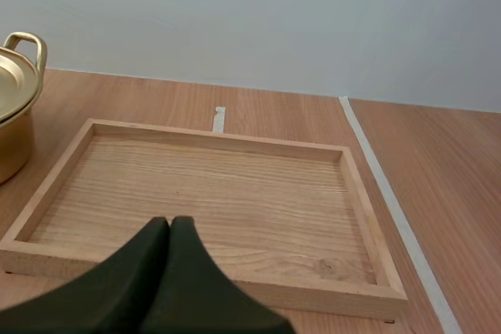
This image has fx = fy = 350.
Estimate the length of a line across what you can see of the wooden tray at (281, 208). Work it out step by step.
Real size: about 25.9 cm
Edge pixels: (33, 195), (382, 235)
Size in pixels = sqrt((382 - 33)^2 + (235 - 195)^2) = 351 px
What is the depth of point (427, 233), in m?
0.291
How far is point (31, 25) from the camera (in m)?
0.456
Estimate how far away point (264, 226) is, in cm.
27.3
